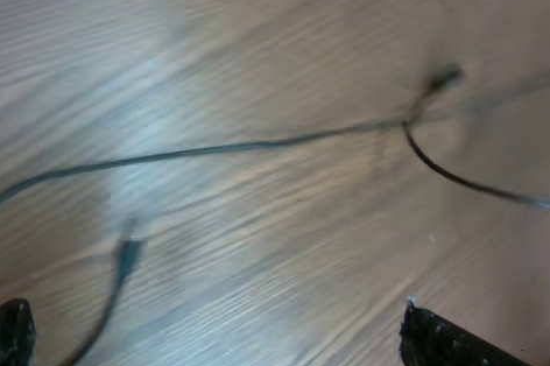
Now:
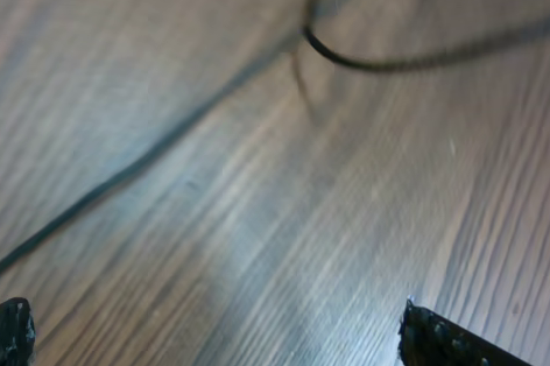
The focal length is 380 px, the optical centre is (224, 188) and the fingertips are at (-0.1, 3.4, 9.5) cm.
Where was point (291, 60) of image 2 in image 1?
[383, 137]
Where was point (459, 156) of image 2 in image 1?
[433, 245]
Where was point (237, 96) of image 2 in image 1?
[345, 137]
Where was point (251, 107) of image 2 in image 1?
[348, 149]
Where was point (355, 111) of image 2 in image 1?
[399, 186]
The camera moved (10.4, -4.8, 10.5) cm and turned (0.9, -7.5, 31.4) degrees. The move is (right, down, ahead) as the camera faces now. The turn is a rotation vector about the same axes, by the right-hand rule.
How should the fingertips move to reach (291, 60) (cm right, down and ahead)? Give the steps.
Same point in image 1: (383, 137)
Lens distortion: small
Without the rotation = (383, 137) rotated by (-0.9, 7.5, -31.4) degrees = (389, 47)
Shift in x = 389 − 291 = 98 px
Pixels from centre = 389 − 224 = 165 px
Depth = (focal length × move right − pixels from centre × move ahead) ÷ shift = (380 × 10.4 − 165 × 10.5) ÷ 98 = (3952 − 1732.5) ÷ 98 = 2219.5 ÷ 98 = 22.6 cm
Right of the camera = (x − centre x) × depth ÷ focal length = (291 − 224) × 22.6 ÷ 380 = 4.0 cm
Down from the camera = (y − centre y) × depth ÷ focal length = (60 − 188) × 22.6 ÷ 380 = -7.6 cm
From the fingertips = (right, down, depth) − fingertips = (4.0, -7.6, 22.6) − (-0.1, 3.4, 9.5) = (4.1, -11.0, 13.1) cm
Would the fingertips close on that exact spot? no
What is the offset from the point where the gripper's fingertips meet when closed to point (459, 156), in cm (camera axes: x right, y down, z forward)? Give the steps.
Same point in image 1: (433, 245)
Lens distortion: small
Without the rotation = (433, 245) rotated by (-0.9, 7.5, -31.4) degrees = (502, 114)
Shift in x = 502 − 459 = 43 px
Pixels from centre = 502 − 224 = 278 px
Depth = (focal length × move right − pixels from centre × move ahead) ÷ shift = (380 × 10.4 − 278 × 10.5) ÷ 43 = (3952 − 2919) ÷ 43 = 1033 ÷ 43 = 24.0 cm
Right of the camera ≈ 15.0 cm
Down from the camera ≈ -2.0 cm
From the fingertips = (right, down, depth) − fingertips = (15.0, -2.0, 24.0) − (-0.1, 3.4, 9.5) = (15.1, -5.4, 14.5) cm
Would the fingertips close on that exact spot? no
